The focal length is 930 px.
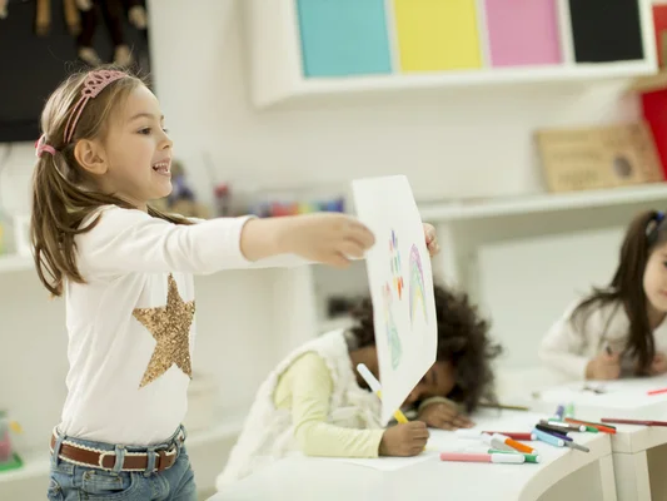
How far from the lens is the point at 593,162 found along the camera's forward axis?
349 cm

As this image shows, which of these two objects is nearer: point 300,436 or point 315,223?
point 315,223

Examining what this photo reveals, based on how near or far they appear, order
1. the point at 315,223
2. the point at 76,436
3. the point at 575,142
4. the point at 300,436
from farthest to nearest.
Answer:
the point at 575,142 → the point at 300,436 → the point at 76,436 → the point at 315,223

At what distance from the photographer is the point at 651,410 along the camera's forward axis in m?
1.70

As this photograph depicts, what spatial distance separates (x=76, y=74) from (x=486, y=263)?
2150 mm

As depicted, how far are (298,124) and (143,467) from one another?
1.95 metres

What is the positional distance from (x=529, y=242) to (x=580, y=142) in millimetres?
444

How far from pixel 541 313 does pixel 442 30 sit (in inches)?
43.8

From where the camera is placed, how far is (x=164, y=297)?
134cm

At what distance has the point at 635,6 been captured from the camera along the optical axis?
3276mm

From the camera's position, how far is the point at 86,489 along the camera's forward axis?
4.26 feet

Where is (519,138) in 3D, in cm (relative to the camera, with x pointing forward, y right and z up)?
(348, 70, 42)

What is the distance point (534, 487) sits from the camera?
4.36 feet

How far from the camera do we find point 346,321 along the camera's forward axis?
2.93 meters

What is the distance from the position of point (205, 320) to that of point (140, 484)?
1655mm

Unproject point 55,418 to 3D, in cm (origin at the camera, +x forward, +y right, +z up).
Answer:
(277, -83, -50)

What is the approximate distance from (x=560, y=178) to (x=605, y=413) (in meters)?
1.85

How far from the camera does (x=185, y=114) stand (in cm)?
295

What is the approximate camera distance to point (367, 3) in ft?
9.41

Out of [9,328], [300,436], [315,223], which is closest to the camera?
[315,223]

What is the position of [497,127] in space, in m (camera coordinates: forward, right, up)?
(3.43, 0.60, 0.45)

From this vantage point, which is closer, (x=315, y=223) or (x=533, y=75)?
(x=315, y=223)
